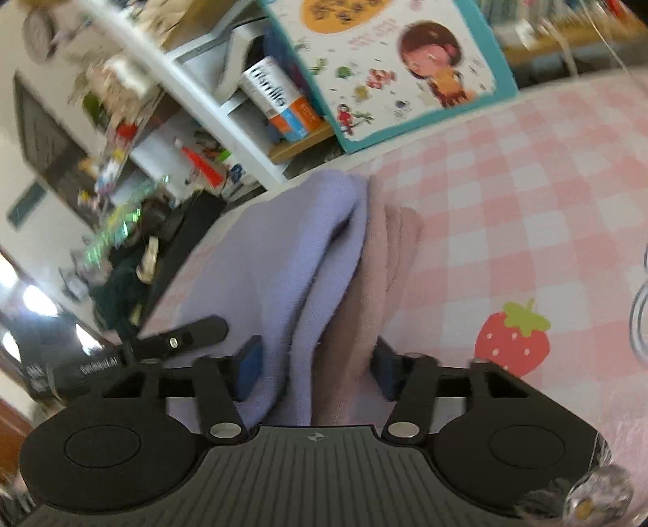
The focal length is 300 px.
Q1. The spot at (x=494, y=161) — depth, in cm? Just the number.
A1. 19.7

Q2. The spot at (x=439, y=289) — depth, in cm? Just the number.
A2. 16.5

Q3. The spot at (x=103, y=272) — depth, in cm? Just the number.
A3. 64.0

Q4. The spot at (x=270, y=145) — depth, in cm? Just the number.
A4. 52.6

Q5. The spot at (x=160, y=158) — depth, in cm? Just the number.
A5. 77.0

